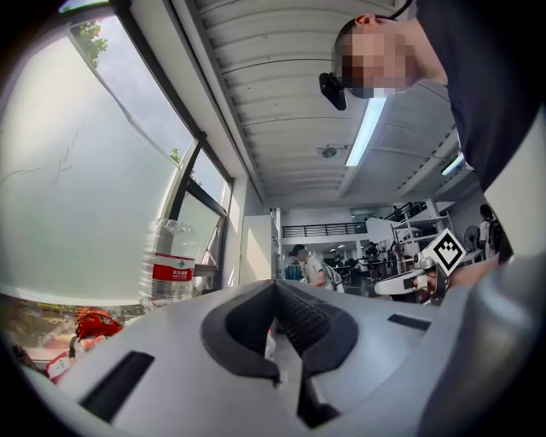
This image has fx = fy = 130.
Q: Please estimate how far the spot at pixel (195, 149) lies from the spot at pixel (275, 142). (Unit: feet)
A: 3.8 feet
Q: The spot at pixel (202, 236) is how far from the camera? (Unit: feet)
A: 4.6 feet
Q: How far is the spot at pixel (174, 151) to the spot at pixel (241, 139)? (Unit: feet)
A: 2.9 feet
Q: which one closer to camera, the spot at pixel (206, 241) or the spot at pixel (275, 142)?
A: The spot at pixel (206, 241)
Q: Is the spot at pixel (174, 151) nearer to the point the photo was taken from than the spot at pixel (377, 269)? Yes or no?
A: Yes
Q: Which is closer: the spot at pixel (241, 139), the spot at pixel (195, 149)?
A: The spot at pixel (195, 149)
